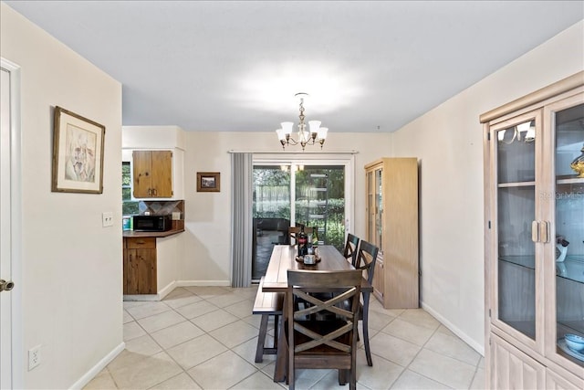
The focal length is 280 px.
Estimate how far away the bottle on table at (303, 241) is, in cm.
295.5
